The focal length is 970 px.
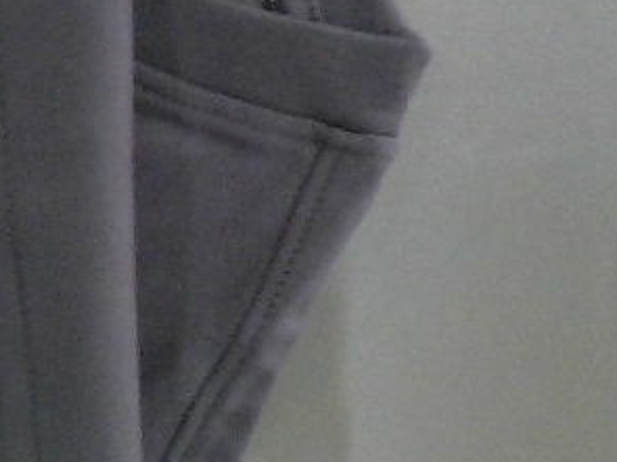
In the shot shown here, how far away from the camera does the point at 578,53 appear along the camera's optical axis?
7.96 inches

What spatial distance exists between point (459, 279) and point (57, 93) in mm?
89

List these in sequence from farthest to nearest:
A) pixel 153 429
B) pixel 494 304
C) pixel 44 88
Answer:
pixel 494 304, pixel 153 429, pixel 44 88

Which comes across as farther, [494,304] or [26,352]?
[494,304]

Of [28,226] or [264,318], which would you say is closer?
[28,226]

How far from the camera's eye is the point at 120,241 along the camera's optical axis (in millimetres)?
164

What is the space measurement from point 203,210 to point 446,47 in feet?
0.19

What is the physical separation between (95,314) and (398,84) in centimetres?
7.0

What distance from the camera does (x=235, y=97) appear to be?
6.92 inches

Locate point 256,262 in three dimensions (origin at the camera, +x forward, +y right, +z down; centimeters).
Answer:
(18.2, -1.0, 0.6)

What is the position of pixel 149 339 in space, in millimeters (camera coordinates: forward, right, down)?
(177, -29, 20)

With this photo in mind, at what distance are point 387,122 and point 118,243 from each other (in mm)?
57

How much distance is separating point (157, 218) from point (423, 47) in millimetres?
59

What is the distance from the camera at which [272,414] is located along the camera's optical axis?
0.617 ft

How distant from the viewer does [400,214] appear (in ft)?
0.63

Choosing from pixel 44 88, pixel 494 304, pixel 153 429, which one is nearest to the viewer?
pixel 44 88

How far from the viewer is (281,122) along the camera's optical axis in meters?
0.18

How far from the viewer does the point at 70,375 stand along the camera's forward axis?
0.16 meters

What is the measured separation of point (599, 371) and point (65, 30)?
0.431ft

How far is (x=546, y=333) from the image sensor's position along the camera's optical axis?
0.21 metres

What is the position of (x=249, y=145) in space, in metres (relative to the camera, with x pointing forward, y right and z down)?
(0.178, -0.011, -0.016)

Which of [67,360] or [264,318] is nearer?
[67,360]

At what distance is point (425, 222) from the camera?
195 millimetres
